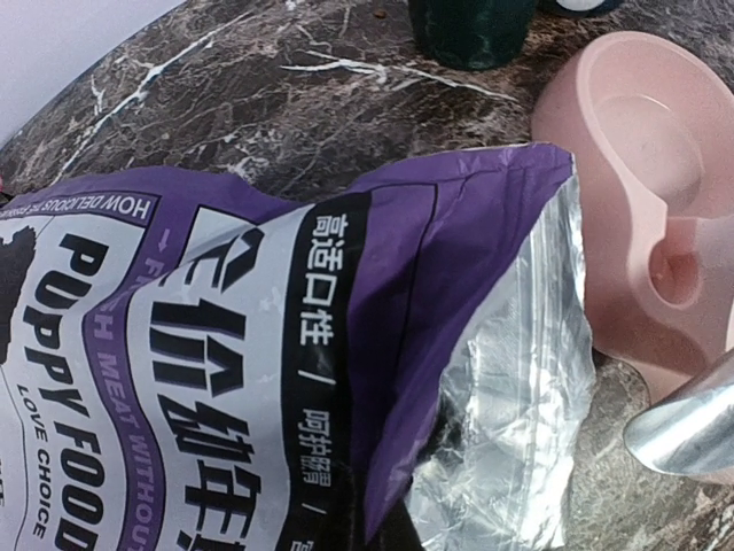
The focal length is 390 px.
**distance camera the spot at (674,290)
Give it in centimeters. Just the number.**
15.2

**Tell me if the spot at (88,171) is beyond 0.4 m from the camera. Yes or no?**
no

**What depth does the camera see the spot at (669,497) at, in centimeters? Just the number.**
16.4

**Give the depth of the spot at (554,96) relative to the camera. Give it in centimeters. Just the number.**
19.7

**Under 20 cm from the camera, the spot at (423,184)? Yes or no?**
yes

